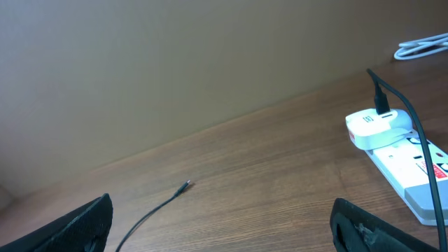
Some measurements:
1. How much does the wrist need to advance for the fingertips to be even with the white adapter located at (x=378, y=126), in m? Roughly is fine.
0.19 metres
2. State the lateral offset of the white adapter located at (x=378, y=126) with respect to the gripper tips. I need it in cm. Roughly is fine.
right 20 centimetres
